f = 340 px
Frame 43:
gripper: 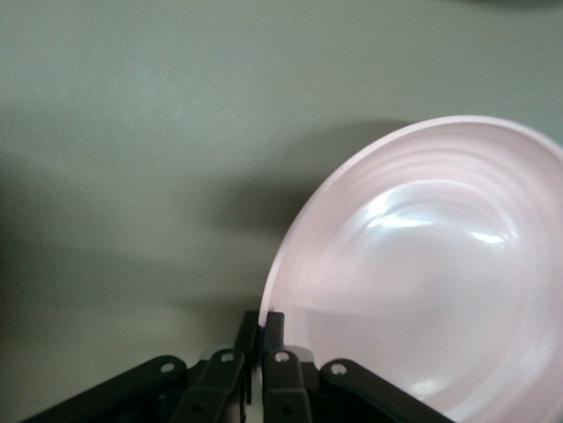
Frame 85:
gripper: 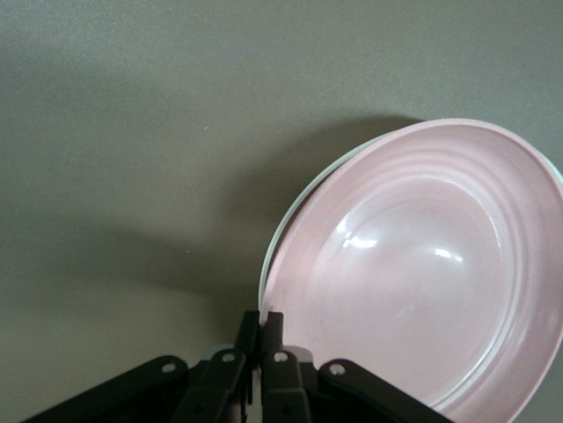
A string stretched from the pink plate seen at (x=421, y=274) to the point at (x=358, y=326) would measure 4.7cm.
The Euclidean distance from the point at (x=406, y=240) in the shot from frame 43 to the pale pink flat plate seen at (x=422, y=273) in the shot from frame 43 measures 2.2cm.
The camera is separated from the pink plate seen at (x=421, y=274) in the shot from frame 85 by 19.7cm.
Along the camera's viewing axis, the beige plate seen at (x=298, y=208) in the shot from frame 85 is 17.5cm out.
